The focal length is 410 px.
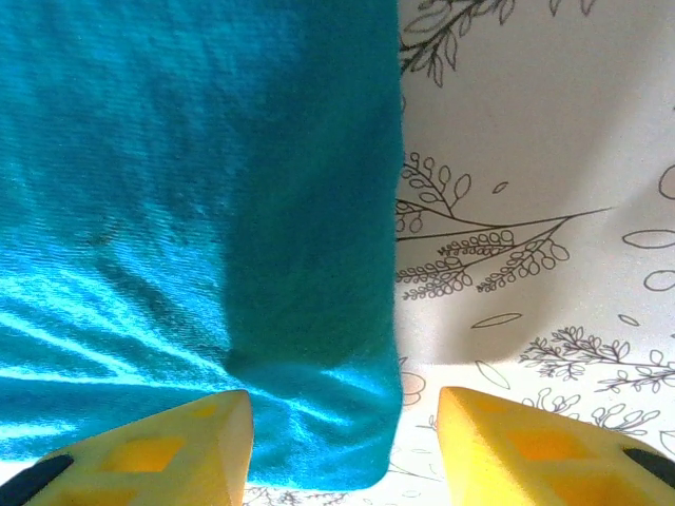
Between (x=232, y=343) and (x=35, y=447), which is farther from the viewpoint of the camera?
(x=35, y=447)

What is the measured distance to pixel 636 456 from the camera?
0.199ft

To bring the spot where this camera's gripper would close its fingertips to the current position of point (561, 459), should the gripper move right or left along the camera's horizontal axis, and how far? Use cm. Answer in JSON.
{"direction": "right", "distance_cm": 3.7}

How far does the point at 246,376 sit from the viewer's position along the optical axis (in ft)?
0.277

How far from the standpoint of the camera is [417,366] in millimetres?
103

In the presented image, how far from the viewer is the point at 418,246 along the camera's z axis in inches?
3.28

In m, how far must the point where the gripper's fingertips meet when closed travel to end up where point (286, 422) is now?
0.016

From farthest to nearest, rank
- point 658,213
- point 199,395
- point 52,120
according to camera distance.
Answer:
point 199,395
point 658,213
point 52,120

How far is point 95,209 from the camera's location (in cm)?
6.0

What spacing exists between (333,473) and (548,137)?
0.093m

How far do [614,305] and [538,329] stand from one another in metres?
0.016

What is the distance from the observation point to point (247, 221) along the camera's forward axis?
0.206 feet

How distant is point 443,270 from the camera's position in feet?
0.283

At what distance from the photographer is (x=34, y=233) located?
0.199 ft

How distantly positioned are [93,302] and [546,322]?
9.2 centimetres

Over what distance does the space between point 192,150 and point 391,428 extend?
8.1 cm

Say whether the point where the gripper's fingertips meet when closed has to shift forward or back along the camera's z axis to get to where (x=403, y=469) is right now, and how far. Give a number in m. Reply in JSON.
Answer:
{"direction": "forward", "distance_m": 0.037}

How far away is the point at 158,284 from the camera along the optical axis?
0.068 meters

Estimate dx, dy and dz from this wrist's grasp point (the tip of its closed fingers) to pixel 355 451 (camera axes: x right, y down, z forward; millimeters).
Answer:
(3, 14, 8)

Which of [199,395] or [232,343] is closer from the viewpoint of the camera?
[232,343]

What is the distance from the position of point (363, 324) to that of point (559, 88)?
0.173 ft

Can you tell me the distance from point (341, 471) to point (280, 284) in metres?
0.063

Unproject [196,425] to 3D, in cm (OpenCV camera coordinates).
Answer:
(-2.6, 3.1, 7.4)

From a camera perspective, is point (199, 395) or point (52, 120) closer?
point (52, 120)

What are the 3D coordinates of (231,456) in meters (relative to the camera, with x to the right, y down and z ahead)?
(-0.021, 0.039, 0.078)

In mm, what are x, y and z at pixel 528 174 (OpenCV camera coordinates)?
(34, -14, 73)

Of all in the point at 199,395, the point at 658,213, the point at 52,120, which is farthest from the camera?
the point at 199,395
